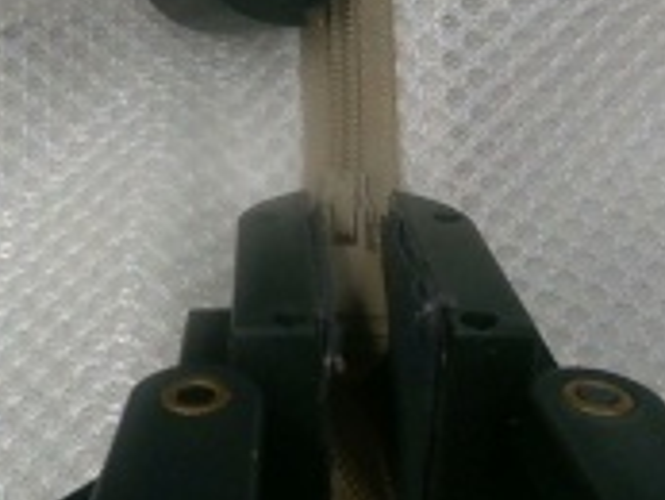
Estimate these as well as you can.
Input: Work out how far point (x=305, y=455) is from the camera's viewpoint. Use a full sentence.
Output: In camera coordinates, point (x=305, y=455) has a depth of 0.074 meters.
Input: Work out how far point (x=159, y=459) is from the camera's viewpoint. Use a full sentence.
Output: In camera coordinates, point (x=159, y=459) has a depth of 0.061 meters.
Input: Work out how far point (x=543, y=121) is from the camera's viewpoint. Use a full sentence.
Output: In camera coordinates, point (x=543, y=121) has a depth of 0.110 meters.
Input: Work out how far point (x=190, y=178) is from the camera's viewpoint. Use a full sentence.
Output: In camera coordinates, point (x=190, y=178) has a depth of 0.108 meters.
Input: Work out how far point (x=32, y=305) is from the camera's viewpoint. Use a full sentence.
Output: In camera coordinates, point (x=32, y=305) has a depth of 0.102 meters.
Input: Work out how far point (x=128, y=94) is from the camera's viewpoint. Use a full sentence.
Output: In camera coordinates, point (x=128, y=94) has a depth of 0.112 meters.
Input: how far away is point (x=190, y=178) from point (x=578, y=5)
Use a full sentence.
Output: The actual distance between point (x=578, y=5) and point (x=190, y=178) is close to 0.057 meters.
